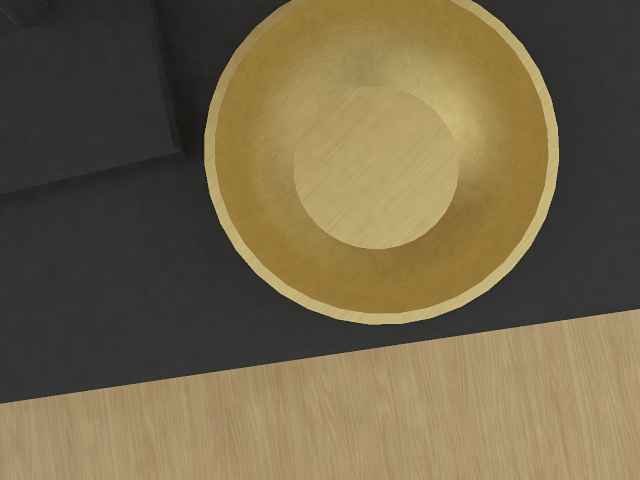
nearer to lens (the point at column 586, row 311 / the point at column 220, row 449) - The point at column 586, row 311
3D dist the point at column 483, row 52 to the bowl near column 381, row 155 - 45mm
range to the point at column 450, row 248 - 255mm
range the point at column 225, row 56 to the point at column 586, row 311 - 144mm
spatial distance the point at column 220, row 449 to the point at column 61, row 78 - 737mm
